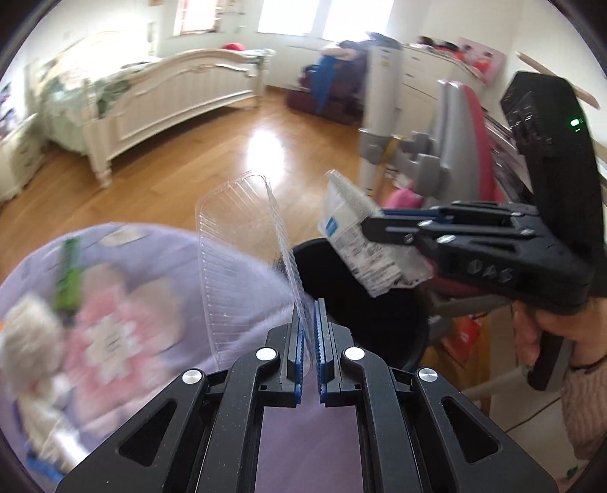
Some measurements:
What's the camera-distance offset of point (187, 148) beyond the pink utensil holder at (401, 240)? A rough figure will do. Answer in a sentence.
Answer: I don't see any pink utensil holder in this image.
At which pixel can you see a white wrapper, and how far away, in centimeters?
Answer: (360, 235), 17 cm
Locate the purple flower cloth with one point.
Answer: (152, 247)
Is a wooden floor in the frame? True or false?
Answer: true
